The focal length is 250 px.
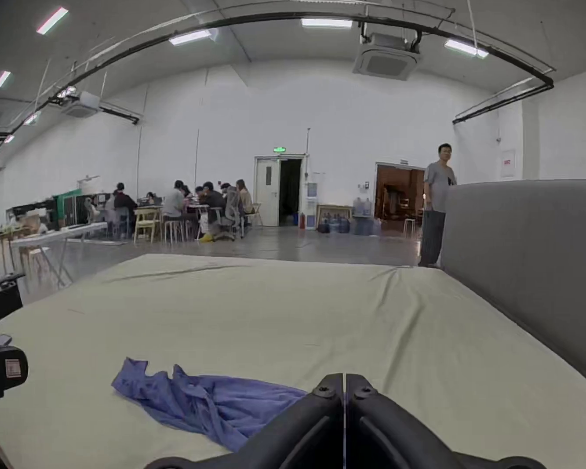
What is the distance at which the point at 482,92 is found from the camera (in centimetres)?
578.6

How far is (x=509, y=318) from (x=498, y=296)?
108 mm

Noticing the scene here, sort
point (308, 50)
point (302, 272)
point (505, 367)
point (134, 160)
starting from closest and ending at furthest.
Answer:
point (505, 367) < point (302, 272) < point (308, 50) < point (134, 160)

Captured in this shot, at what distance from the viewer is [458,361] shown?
0.449 meters

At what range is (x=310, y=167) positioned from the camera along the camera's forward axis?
22.948 ft

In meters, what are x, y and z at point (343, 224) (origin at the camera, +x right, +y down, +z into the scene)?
(1.304, -0.260, 6.354)

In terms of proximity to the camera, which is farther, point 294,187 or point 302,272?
point 294,187

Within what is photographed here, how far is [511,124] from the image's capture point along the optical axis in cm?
508.9

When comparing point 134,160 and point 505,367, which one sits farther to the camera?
point 134,160

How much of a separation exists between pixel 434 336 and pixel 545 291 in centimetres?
38.6

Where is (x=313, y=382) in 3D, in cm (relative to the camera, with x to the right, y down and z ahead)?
(3.2, 29.4, 44.1)

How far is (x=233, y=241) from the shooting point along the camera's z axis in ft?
16.322

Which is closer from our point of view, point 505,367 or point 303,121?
point 505,367

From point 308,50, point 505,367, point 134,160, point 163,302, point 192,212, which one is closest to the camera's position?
point 505,367

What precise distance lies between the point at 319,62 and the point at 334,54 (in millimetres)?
533

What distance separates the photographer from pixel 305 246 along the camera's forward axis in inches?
187.05

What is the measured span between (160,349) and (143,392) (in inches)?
6.58

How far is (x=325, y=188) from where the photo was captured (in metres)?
7.013

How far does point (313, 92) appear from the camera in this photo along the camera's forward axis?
21.880 feet

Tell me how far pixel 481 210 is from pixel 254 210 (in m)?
5.823

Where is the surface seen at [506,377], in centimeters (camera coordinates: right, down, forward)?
(46.6, 31.3, 34.6)

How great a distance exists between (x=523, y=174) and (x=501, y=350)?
7.530m

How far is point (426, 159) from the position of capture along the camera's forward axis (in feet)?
21.227
